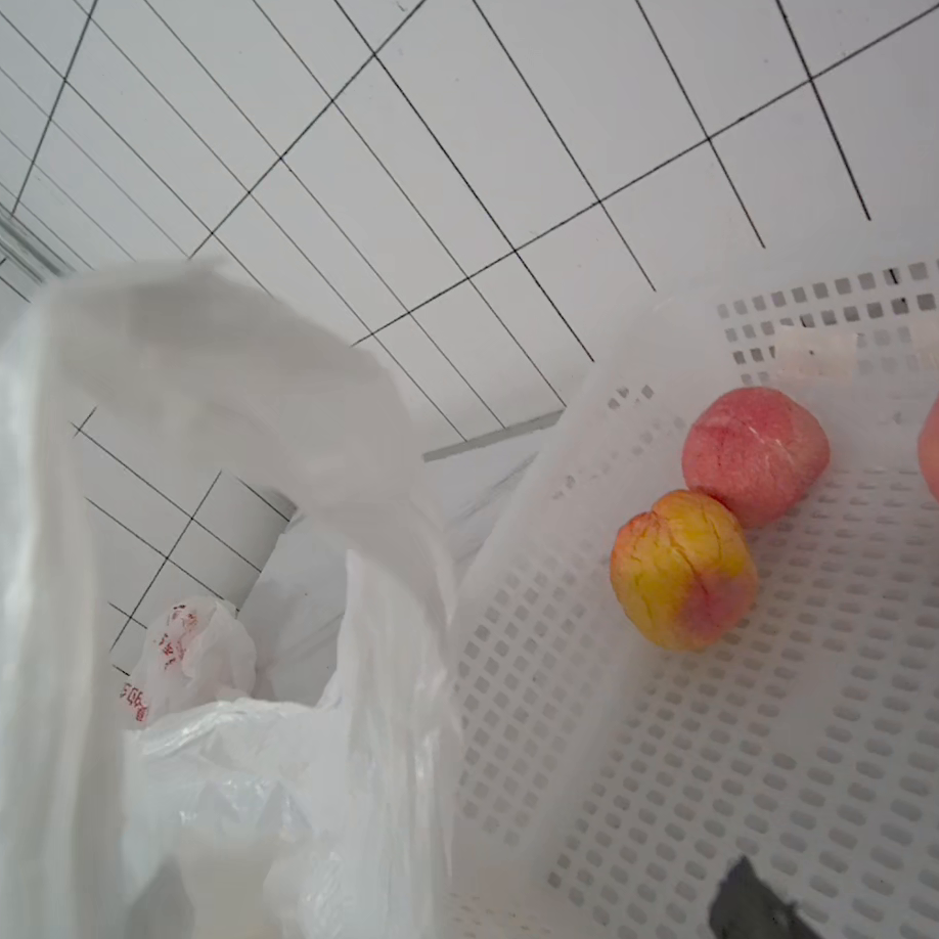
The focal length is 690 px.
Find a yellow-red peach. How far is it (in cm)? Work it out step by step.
Position in the image: (684, 569)
Endpoints: (627, 614), (740, 530)
Span in the image = √((740 − 627)² + (614 − 530)²) = 141 px
Actual span ≈ 6.6 cm
Depth = focal length × actual span / span in the image = 690 × 6.6 / 141 = 32.3 cm
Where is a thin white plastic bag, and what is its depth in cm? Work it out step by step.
Position in the image: (200, 655)
Endpoints: (134, 672), (249, 638)
Span in the image = √((249 − 134)² + (672 − 638)²) = 120 px
Actual span ≈ 12.2 cm
Depth = focal length × actual span / span in the image = 690 × 12.2 / 120 = 70.2 cm
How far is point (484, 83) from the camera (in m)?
0.44
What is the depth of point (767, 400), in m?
0.35
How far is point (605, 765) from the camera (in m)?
0.37
